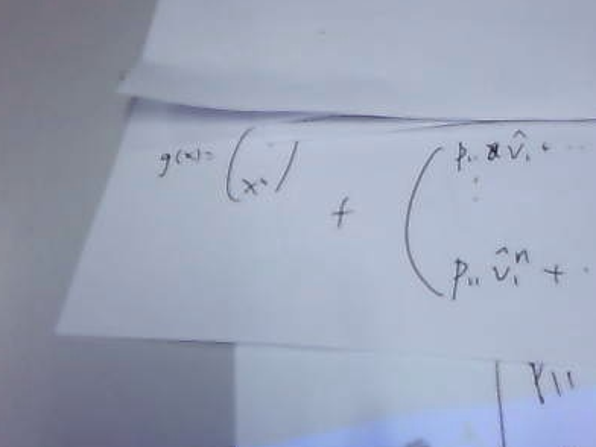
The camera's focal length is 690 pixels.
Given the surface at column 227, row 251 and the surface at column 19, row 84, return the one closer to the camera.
The surface at column 227, row 251.

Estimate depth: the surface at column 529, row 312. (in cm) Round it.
Approx. 15 cm.

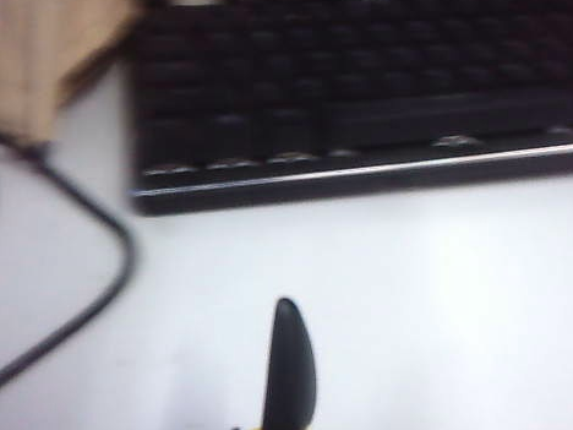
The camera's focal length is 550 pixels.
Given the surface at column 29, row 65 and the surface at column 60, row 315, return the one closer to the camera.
The surface at column 60, row 315.

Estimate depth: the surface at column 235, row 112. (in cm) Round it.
Approx. 22 cm.

